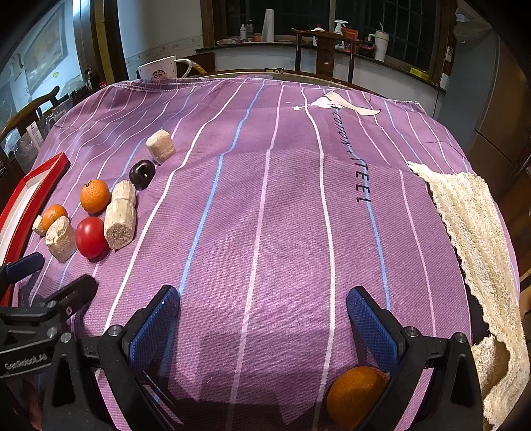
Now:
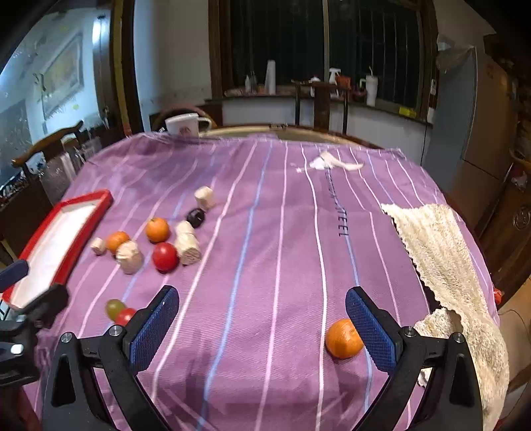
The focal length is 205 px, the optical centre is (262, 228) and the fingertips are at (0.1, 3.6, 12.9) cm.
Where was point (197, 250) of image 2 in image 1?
[126, 227]
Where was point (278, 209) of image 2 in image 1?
[263, 155]
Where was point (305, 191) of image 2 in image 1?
[305, 132]
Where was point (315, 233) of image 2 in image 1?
[320, 194]
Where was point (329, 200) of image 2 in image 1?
[341, 147]
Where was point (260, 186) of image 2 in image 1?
[241, 125]
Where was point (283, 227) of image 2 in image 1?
[267, 183]
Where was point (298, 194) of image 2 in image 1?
[295, 136]
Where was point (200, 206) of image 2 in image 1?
[151, 157]
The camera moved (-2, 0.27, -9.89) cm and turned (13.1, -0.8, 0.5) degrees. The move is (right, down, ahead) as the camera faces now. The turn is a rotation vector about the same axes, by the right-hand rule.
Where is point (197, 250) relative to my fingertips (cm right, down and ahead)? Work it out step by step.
Same point in image 1: (126, 227)
Lens distortion: too large to triangulate
Depth by eye ≈ 21.6 cm
Right of the camera ≈ -7.1 cm
Down from the camera ≈ 2.4 cm
From the fingertips = (right, down, depth) - fingertips = (-7.1, 2.4, 21.6) - (0.1, 3.6, 12.9) = (-7.2, -1.2, 8.7) cm
Would closing now pinch that exact spot? no
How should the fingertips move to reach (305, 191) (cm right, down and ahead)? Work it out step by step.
Same point in image 1: (305, 132)
Lens distortion: small
With the camera's turn undone = (305, 132) rotated by (-13.1, 0.8, -0.5) degrees = (304, 184)
Parallax in y = 184 - 191 = -7 px, too small to triangulate
Depth by eye ≈ 31.7 cm
Right of the camera ≈ 6.8 cm
Down from the camera ≈ -6.0 cm
From the fingertips = (right, down, depth) - fingertips = (6.8, -6.0, 31.7) - (0.1, 3.6, 12.9) = (6.7, -9.6, 18.8) cm
Would closing now pinch that exact spot? no
